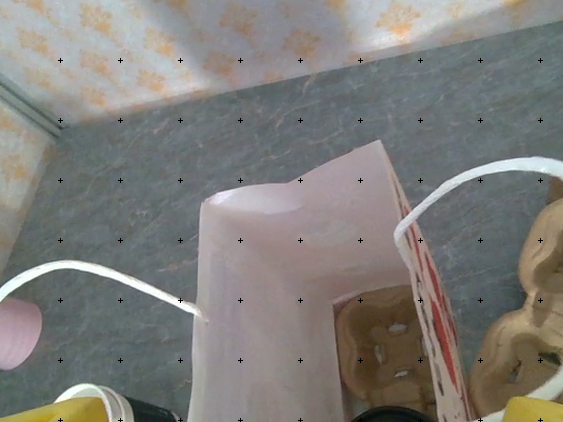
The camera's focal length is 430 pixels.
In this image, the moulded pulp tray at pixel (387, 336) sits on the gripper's right.
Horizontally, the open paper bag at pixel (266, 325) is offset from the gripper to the left.
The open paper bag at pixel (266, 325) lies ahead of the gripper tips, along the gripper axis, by 175mm.
